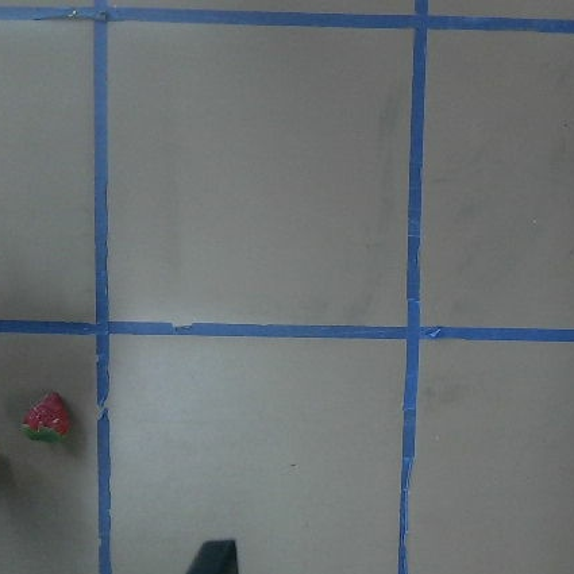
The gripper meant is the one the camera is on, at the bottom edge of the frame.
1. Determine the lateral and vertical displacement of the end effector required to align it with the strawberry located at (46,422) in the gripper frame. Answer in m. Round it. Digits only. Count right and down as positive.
-0.26, 0.05
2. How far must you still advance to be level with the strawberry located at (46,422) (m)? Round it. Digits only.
0.30
